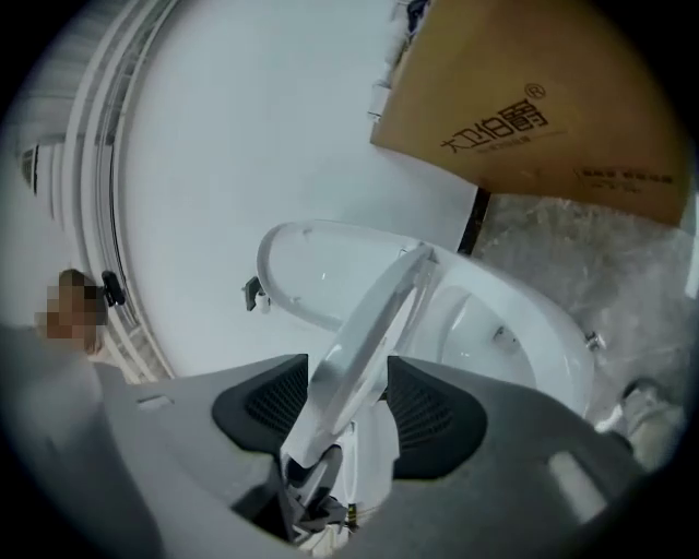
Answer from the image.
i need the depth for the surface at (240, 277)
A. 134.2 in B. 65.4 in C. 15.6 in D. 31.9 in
D. 31.9 in

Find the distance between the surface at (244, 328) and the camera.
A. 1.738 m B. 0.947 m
B. 0.947 m

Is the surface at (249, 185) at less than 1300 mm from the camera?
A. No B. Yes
B. Yes

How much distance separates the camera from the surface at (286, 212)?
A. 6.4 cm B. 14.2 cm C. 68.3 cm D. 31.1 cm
C. 68.3 cm

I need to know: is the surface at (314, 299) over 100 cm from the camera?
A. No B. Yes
A. No

